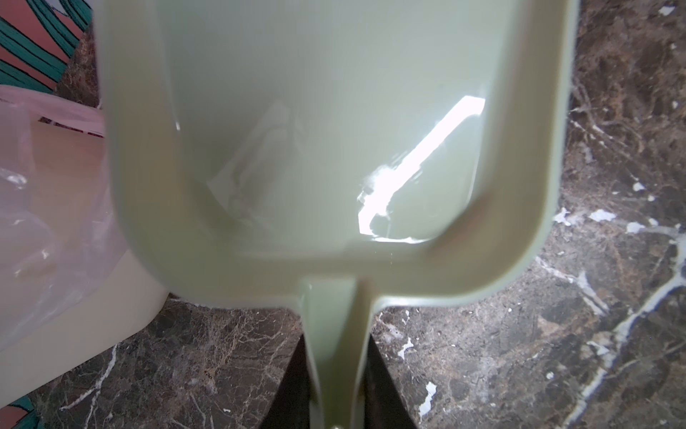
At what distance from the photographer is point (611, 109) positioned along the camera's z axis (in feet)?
0.578

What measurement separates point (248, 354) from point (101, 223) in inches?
7.23

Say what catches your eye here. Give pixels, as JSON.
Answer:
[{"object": "pale green dustpan", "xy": [315, 129]}]

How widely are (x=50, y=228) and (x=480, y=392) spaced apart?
0.317m

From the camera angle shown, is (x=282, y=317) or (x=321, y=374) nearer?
(x=321, y=374)

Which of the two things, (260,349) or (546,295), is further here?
(260,349)

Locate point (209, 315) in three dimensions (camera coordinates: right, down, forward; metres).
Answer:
(-0.143, 0.114, 0.273)

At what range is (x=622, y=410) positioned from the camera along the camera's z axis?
17.7 cm

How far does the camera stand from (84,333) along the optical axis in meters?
0.191

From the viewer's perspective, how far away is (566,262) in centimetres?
18.4

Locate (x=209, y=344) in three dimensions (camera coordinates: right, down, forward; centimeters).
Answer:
(-14.4, 14.6, 27.4)

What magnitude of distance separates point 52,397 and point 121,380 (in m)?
0.145

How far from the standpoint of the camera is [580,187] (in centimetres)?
18.2

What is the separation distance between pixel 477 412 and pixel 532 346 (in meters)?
0.069

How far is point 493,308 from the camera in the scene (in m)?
0.198

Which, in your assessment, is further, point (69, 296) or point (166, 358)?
point (166, 358)

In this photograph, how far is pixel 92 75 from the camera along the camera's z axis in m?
0.319

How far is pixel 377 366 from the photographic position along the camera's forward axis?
0.239 feet
